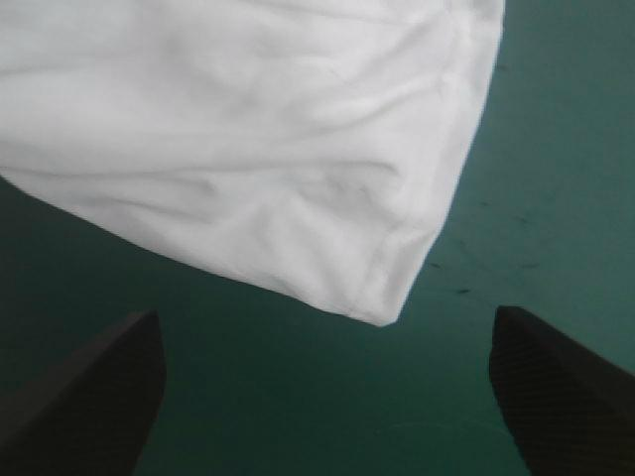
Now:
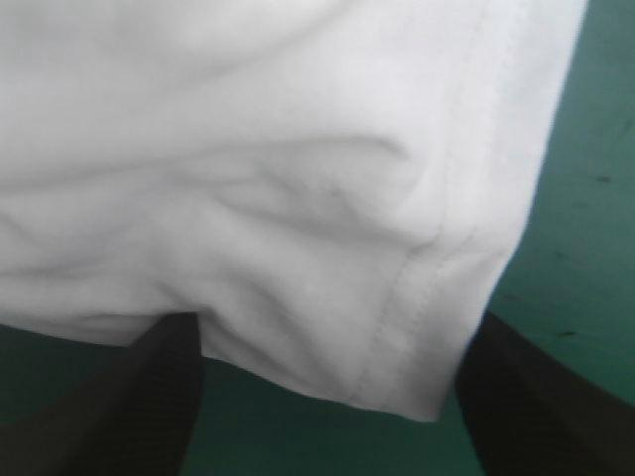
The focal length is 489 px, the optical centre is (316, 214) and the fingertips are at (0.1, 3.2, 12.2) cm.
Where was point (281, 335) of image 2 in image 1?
[317, 272]
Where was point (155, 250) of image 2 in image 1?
[260, 216]
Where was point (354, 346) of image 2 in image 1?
[356, 279]
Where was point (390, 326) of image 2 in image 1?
[376, 269]
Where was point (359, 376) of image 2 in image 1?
[357, 295]
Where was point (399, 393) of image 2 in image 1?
[378, 305]
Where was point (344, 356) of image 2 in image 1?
[350, 284]
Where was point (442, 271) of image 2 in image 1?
[404, 240]
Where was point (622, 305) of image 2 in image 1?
[491, 275]
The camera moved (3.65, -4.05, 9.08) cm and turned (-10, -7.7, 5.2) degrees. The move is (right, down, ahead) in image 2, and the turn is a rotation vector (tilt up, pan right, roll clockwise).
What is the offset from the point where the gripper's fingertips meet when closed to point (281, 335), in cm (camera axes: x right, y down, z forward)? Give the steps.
Match in image 1: (317, 272)
Lens distortion: small
Corrected for the turn = (317, 272) rotated by (10, 7.7, -5.2) degrees = (384, 183)
Disparity in y = 183 - 335 = -152 px
Pixels from centre = 183 - 214 = -31 px
Depth = (focal length × move down - pixels from centre × move ahead) / disparity = (489 × (-4.05) - (-31) × 9.08) / (-152) = (-1980.45 - (-281.48)) / (-152) = -1698.97 / (-152) = 11.2 cm
Right of the camera = (x - centre x) × depth / focal length = (281 - 316) × 11.2 / 489 = -0.8 cm
Down from the camera = (y - centre y) × depth / focal length = (335 - 214) × 11.2 / 489 = 2.8 cm
From the fingertips = (right, down, depth) - fingertips = (-0.8, 2.8, 11.2) - (0.1, 3.2, 12.2) = (-0.9, -0.4, -1.0) cm
Between the fingers? yes
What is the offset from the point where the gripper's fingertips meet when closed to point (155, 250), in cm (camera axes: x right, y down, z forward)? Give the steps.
Match in image 1: (260, 216)
Lens distortion: small
Corrected for the turn = (260, 216) rotated by (10, 7.7, -5.2) degrees = (322, 132)
Disparity in x = 322 - 155 = 167 px
Pixels from centre = 322 - 316 = 6 px
Depth = (focal length × move right - pixels from centre × move ahead) / disparity = (489 × 3.65 - 6 × 9.08) / 167 = (1784.85 - 54.48) / 167 = 1730.37 / 167 = 10.4 cm
Right of the camera = (x - centre x) × depth / focal length = (155 - 316) × 10.4 / 489 = -3.4 cm
Down from the camera = (y - centre y) × depth / focal length = (250 - 214) × 10.4 / 489 = 0.8 cm
From the fingertips = (right, down, depth) - fingertips = (-3.4, 0.8, 10.4) - (0.1, 3.2, 12.2) = (-3.5, -2.4, -1.8) cm
Between the fingers? no
